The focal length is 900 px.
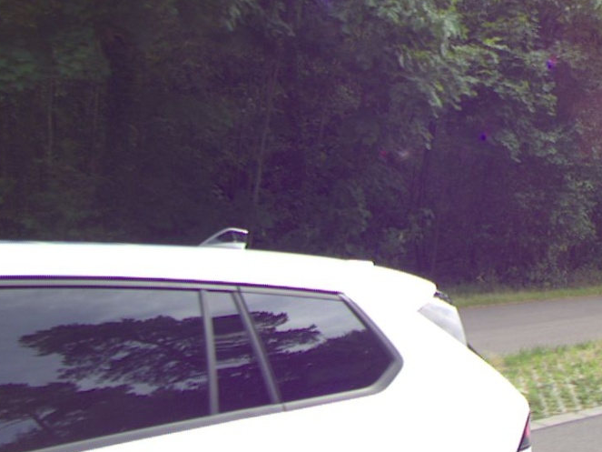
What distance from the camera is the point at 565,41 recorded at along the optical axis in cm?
1536

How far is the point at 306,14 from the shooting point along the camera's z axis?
466 inches

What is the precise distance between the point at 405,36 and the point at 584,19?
21.3 ft

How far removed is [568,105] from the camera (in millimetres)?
16170

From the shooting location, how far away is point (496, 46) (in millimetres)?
14340

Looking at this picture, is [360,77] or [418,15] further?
[360,77]

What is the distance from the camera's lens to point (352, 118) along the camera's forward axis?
12.7 m

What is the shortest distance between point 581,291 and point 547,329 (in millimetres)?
4241

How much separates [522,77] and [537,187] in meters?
2.93

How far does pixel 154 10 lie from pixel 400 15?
10.6 feet

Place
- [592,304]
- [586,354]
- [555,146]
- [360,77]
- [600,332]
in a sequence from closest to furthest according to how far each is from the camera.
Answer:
[586,354], [600,332], [360,77], [592,304], [555,146]

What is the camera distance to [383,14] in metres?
11.2

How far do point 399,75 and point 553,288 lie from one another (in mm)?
4903

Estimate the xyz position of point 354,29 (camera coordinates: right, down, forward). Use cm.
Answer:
(71, -245, 1166)

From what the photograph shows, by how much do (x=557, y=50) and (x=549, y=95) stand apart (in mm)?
2403

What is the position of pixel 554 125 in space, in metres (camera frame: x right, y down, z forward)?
(4.49, -1.72, 15.53)

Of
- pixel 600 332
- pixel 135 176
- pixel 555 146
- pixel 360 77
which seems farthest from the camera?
pixel 135 176

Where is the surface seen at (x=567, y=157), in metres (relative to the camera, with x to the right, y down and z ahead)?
(4.48, -1.10, 14.74)

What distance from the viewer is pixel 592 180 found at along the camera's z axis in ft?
49.5

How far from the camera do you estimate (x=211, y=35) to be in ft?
42.6

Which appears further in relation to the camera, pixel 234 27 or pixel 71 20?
pixel 234 27

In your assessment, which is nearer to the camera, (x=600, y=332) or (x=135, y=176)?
(x=600, y=332)

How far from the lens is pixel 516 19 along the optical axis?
14516 mm
